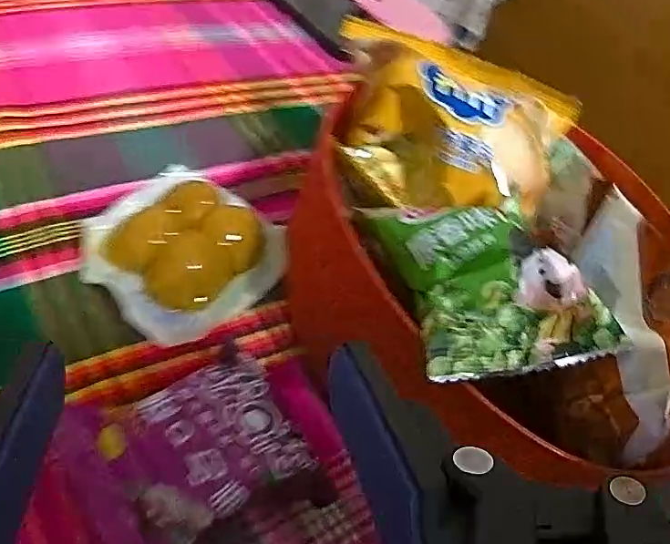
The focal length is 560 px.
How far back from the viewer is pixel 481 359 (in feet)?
0.480

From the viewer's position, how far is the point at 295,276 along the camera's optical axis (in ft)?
0.658

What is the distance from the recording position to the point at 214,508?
12.3 cm

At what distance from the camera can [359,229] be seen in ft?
0.604

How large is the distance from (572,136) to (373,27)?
140mm

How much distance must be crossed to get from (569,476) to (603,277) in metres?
0.061

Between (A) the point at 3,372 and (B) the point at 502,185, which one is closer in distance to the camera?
(A) the point at 3,372

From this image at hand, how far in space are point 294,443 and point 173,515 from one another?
3.7 centimetres

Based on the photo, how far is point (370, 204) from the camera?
0.206m

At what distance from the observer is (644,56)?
0.815 metres

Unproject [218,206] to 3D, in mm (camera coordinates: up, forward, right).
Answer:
(25, 210, -44)

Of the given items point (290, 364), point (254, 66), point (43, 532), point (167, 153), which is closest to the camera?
point (43, 532)

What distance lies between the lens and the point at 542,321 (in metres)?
0.154

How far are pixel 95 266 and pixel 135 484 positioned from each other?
8.8cm

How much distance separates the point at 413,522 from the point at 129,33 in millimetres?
328

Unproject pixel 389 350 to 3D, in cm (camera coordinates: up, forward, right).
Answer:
(-2.2, 15.9, 1.6)

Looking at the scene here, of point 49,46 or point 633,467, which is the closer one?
point 633,467

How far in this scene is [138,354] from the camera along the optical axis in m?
0.176

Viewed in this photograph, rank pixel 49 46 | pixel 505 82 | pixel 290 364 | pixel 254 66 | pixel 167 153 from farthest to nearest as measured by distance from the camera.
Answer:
pixel 254 66 > pixel 49 46 > pixel 167 153 > pixel 505 82 > pixel 290 364

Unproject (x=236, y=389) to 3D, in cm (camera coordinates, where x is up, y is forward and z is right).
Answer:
(-3.2, 15.0, -2.6)

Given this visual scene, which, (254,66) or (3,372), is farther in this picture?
(254,66)

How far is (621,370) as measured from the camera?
0.154m

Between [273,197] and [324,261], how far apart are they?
8.3 centimetres
